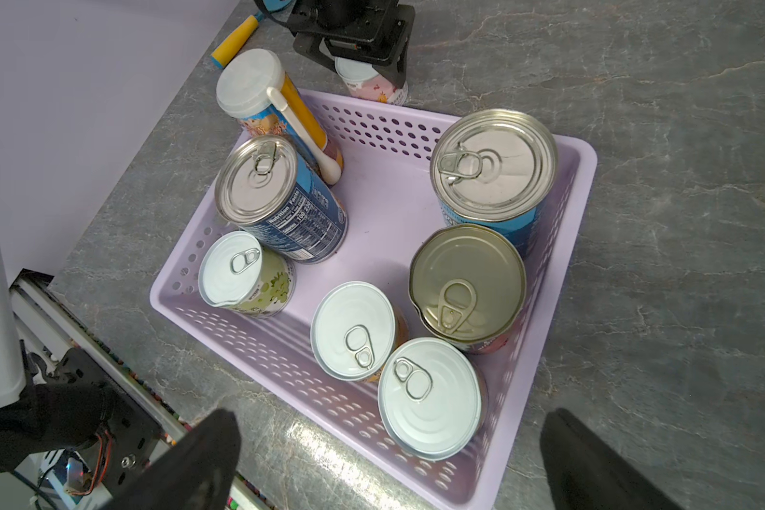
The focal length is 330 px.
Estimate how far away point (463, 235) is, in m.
0.219
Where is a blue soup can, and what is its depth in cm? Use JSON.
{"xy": [273, 196], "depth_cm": 27.4}
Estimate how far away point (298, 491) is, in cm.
29.5
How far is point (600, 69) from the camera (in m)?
0.351
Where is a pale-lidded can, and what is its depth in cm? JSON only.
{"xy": [495, 153], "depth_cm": 22.7}
